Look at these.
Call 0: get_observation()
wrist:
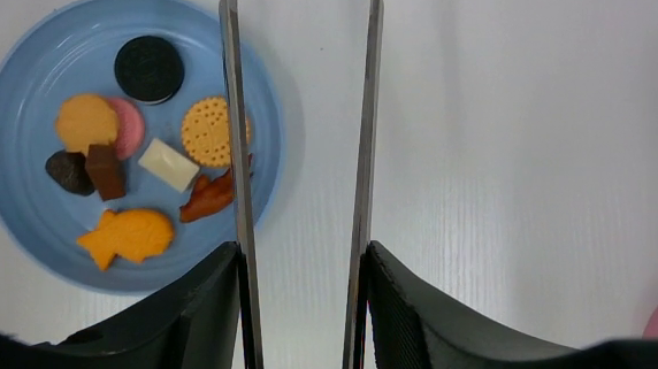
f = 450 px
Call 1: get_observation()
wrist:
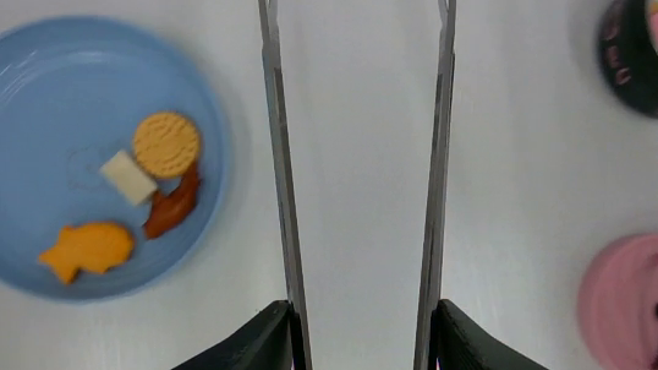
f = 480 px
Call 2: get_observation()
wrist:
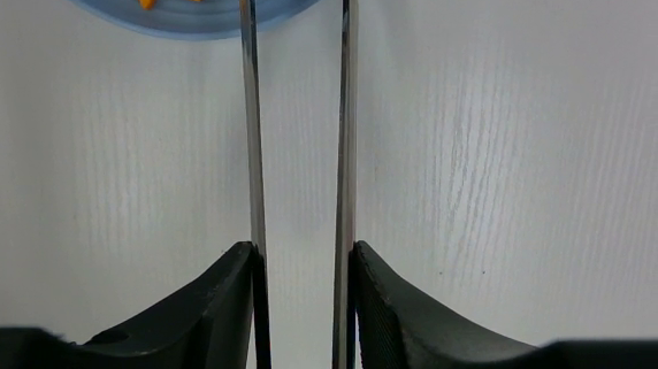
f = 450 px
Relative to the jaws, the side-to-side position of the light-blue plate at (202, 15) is 0.049m to the left.
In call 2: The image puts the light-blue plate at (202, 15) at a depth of 0.215m.
